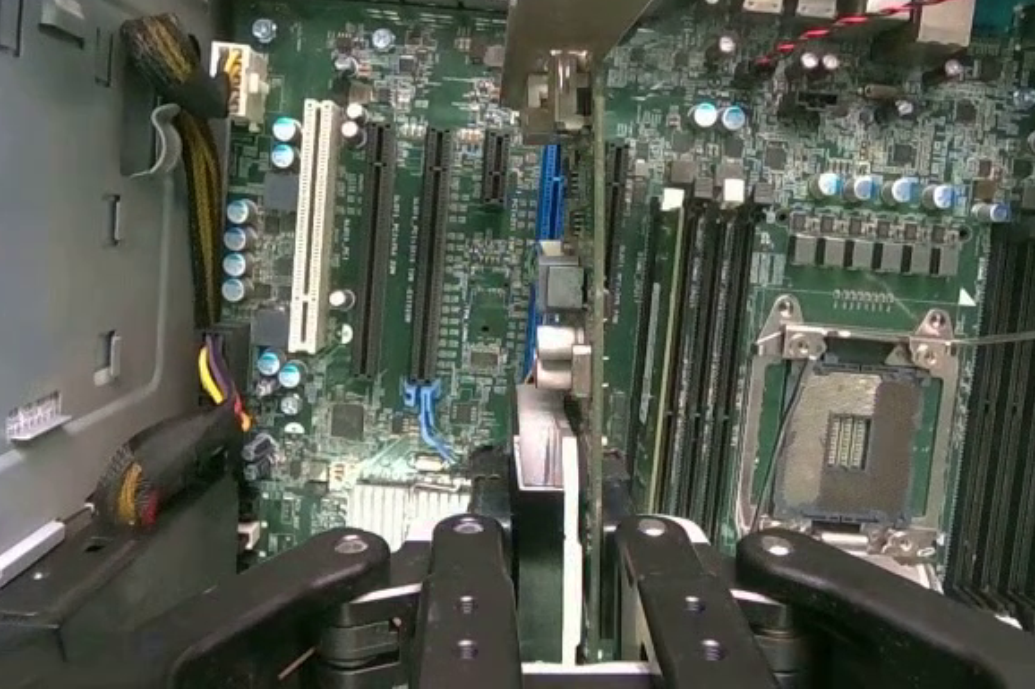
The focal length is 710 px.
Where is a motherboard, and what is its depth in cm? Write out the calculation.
Pixel: (812, 201)
Edge pixels: (226, 272), (994, 281)
Apparent span = sqrt((994 - 226)^2 + (281 - 272)^2) = 768 px
Real span ≈ 27.3 cm
Distance from the camera = focal length * real span / apparent span = 710 * 27.3 / 768 = 25.2 cm
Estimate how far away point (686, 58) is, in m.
0.247
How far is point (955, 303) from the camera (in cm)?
25.3
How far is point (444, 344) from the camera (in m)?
0.253
